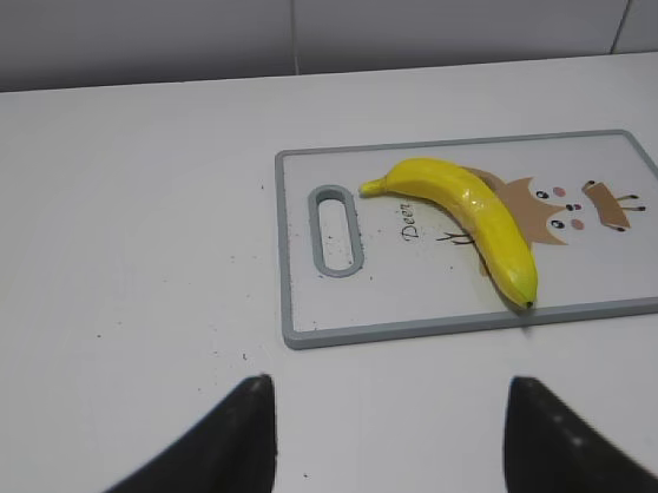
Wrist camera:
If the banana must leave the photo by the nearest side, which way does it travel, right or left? right
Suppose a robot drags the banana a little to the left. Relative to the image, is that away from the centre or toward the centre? toward the centre
